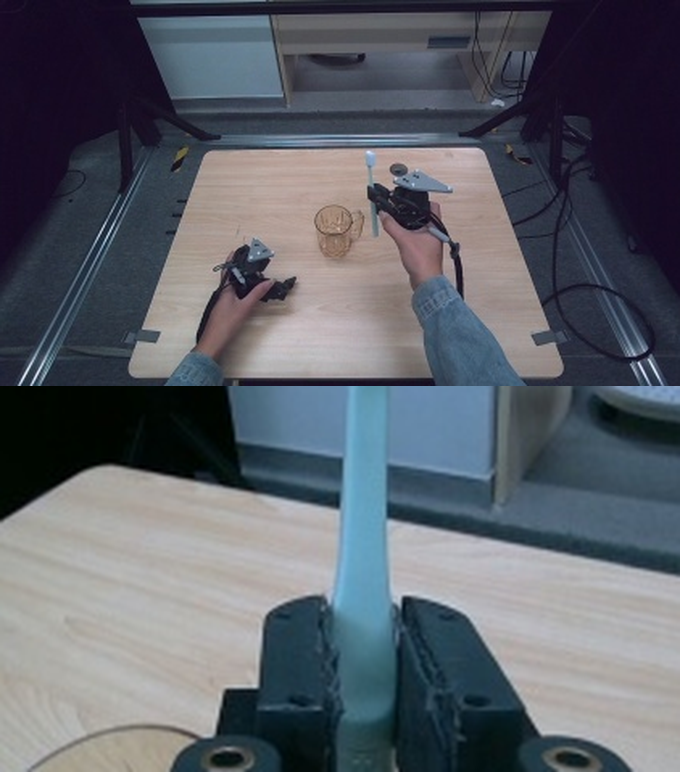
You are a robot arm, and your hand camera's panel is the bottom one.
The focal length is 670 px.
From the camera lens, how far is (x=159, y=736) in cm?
20.9

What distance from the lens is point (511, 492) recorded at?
1.63 m

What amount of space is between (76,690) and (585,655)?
28.1 centimetres

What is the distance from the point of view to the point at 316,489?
5.773 feet

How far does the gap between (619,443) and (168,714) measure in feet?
5.59

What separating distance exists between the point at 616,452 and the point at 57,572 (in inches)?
62.64

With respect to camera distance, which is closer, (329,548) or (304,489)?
(329,548)

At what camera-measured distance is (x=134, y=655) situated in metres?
0.39

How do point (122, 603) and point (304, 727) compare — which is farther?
point (122, 603)

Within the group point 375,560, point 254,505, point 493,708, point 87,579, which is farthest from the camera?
point 254,505

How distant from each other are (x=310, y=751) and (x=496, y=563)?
1.217ft

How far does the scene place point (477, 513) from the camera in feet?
5.27

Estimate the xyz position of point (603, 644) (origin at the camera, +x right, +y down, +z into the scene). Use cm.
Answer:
(13.9, 3.5, 36.1)

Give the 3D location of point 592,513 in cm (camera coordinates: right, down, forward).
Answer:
(55.8, -14.3, 153.3)

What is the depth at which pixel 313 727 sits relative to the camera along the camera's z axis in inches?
3.02

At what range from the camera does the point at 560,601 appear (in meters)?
0.40

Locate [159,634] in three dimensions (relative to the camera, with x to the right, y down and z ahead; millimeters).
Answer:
(-112, 34, 409)

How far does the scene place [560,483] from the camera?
165.6 cm

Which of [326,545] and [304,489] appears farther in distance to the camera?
[304,489]

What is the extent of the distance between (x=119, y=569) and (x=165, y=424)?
1.22m

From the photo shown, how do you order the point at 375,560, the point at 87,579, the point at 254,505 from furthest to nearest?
1. the point at 254,505
2. the point at 87,579
3. the point at 375,560

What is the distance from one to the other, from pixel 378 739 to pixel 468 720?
2.7 cm

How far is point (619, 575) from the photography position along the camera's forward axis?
40.7 cm
